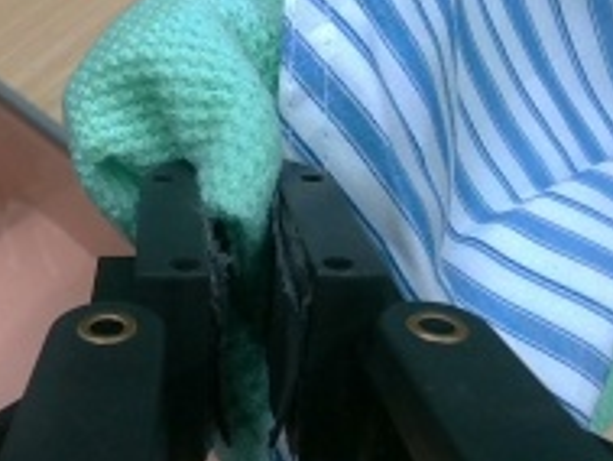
Now find how far the blue-and-white striped cotton cloth at <533, 99> is from the mint-green waffle-knit cloth at <186, 69>. A rough figure will do. -> approximately 7 centimetres
Report the depth value at the spot at <296, 89>. A rough figure will do. -> approximately 11 centimetres
Depth of the blue-and-white striped cotton cloth at <533, 99> from the viewer? A rough figure will do. -> approximately 13 centimetres
Determine the distance from the spot at <296, 89> to the spot at <134, 310>. A rough figure will do. -> approximately 5 centimetres
Is the mint-green waffle-knit cloth at <186, 69> out past 20 centimetres from the camera? Yes or no? -> no
Where along the depth axis is the spot at <180, 323>, counting from the camera? A rough figure will do. -> approximately 8 centimetres
Estimate, in the real 3D scene, the distance from the spot at <163, 56> to the spot at <481, 271>. A rough figure will do. -> approximately 6 centimetres
